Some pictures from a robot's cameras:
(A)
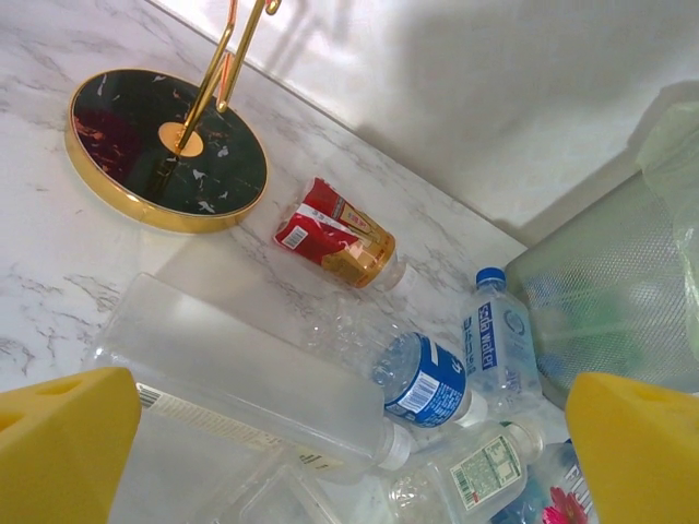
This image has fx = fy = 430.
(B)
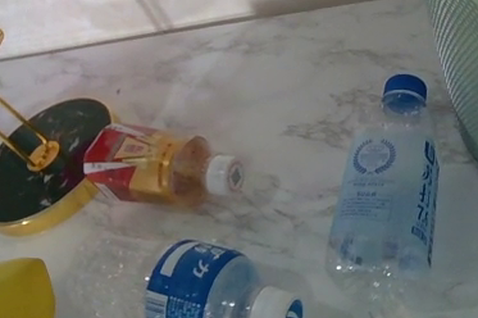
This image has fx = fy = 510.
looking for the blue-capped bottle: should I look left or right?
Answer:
right
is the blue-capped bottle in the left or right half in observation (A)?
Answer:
right
